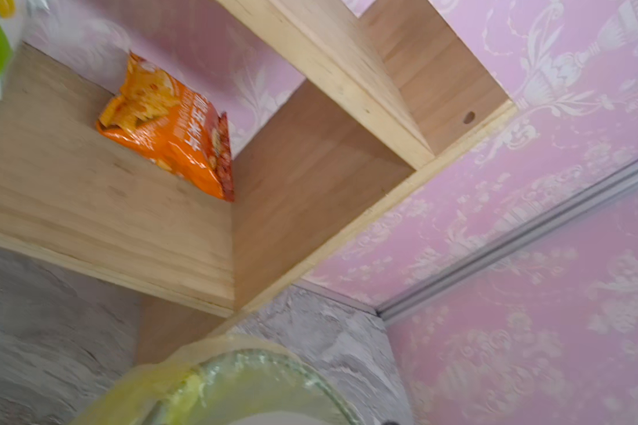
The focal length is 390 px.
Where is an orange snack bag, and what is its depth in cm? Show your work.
Position in the image: (160, 119)
Opposite edges: (119, 94), (231, 157)
Apparent size = sqrt((231 - 119)^2 + (157 - 94)^2) = 129 px
Physical size ≈ 13.3 cm
Distance from the camera = focal length * physical size / apparent size = 390 * 13.3 / 129 = 40.2 cm
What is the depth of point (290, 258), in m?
0.329
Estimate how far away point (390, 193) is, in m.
0.272
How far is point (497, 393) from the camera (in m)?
0.801
